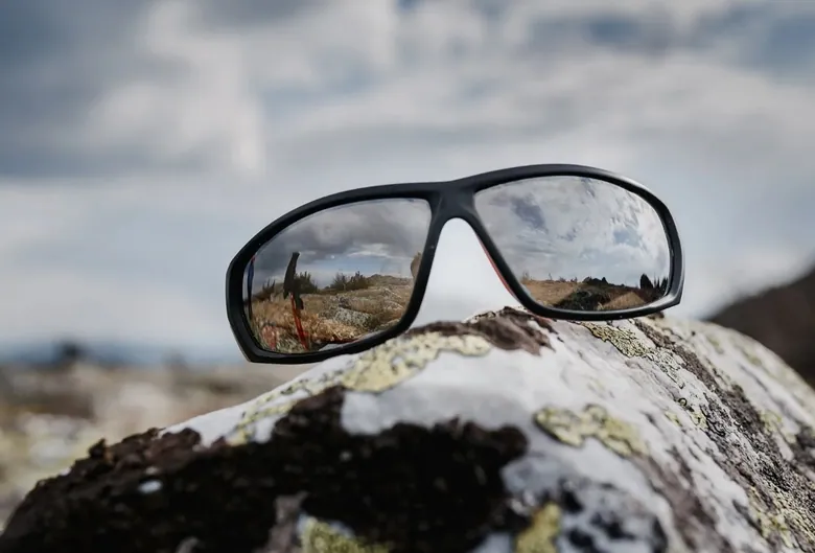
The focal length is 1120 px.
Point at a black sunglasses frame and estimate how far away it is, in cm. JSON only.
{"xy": [445, 211], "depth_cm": 32.7}
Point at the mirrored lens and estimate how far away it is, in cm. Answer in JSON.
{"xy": [578, 243], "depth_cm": 35.0}
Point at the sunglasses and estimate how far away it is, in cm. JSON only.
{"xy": [396, 244], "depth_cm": 33.5}
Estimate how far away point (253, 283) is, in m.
0.342
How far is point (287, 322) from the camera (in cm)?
33.8
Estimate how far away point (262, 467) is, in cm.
26.2
